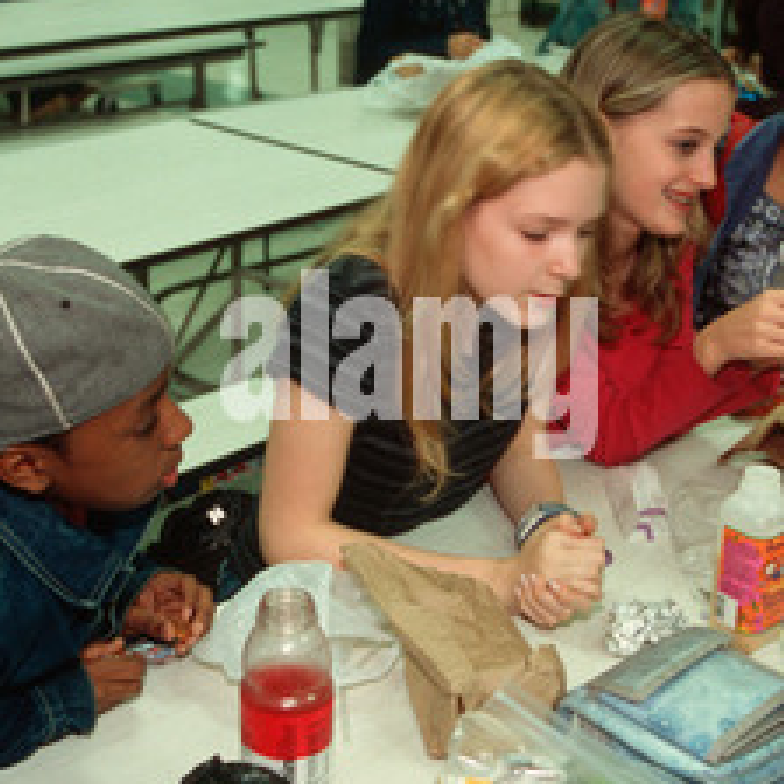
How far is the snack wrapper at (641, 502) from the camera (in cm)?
191.8
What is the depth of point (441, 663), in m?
1.436
